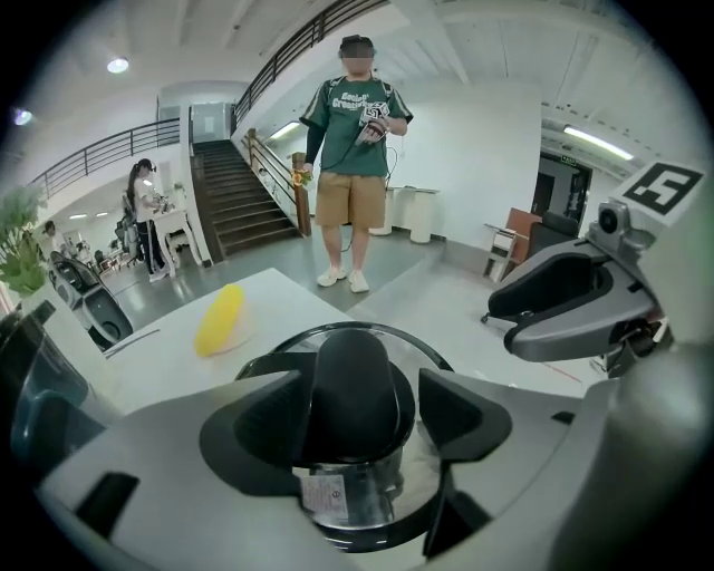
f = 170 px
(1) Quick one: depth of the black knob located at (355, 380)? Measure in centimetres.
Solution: 9.2 centimetres
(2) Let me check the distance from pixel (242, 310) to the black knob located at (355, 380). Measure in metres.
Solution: 0.319 metres
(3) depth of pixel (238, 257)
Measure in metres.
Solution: 1.856 metres
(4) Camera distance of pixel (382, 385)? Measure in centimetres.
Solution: 9.1 centimetres
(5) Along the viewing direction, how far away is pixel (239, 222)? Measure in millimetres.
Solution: 2132 millimetres
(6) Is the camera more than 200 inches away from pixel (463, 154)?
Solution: no
